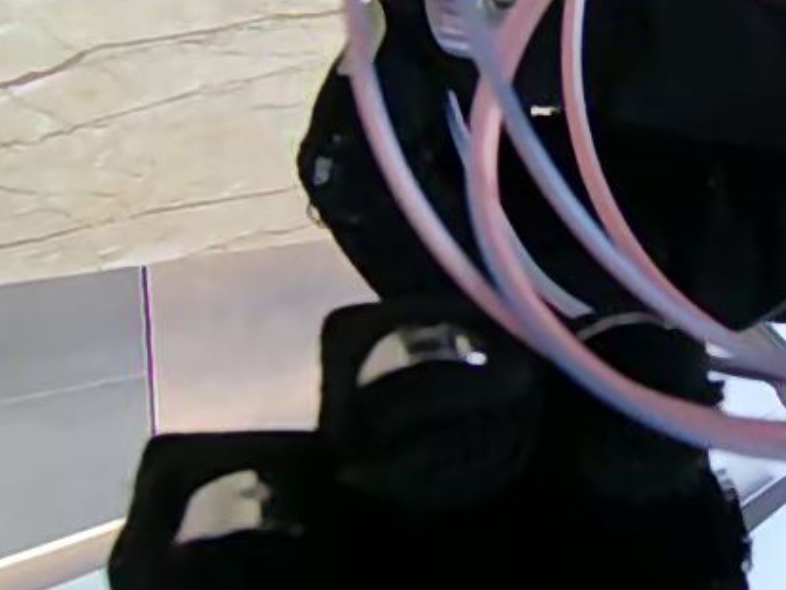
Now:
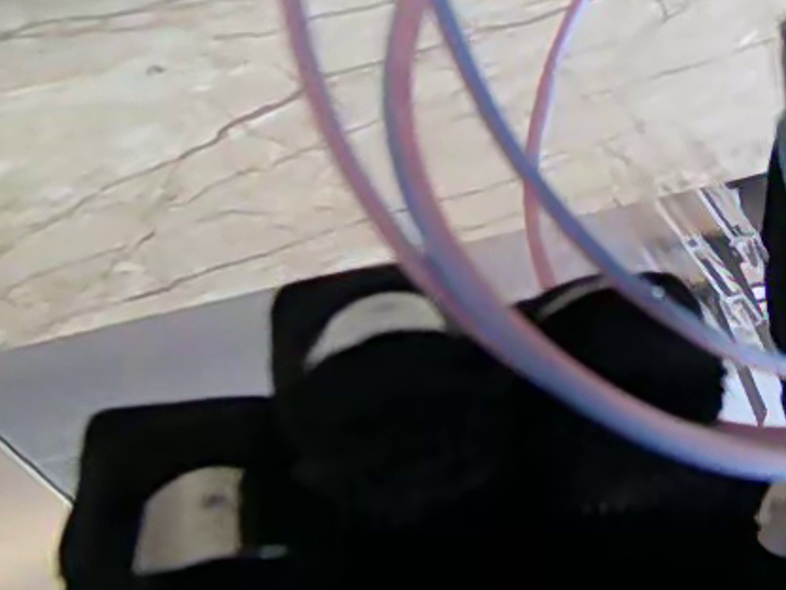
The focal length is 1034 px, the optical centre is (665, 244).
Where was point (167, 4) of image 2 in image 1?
out of view
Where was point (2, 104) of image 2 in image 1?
out of view
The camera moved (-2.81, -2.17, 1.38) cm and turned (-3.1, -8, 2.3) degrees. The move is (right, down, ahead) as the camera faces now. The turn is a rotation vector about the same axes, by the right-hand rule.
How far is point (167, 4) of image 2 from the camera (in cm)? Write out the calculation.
Match in image 1: out of view, so can't triangulate
Depth ≈ 28.2 cm
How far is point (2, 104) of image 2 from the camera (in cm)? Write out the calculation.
Match in image 1: out of view, so can't triangulate
Depth ≈ 28.3 cm
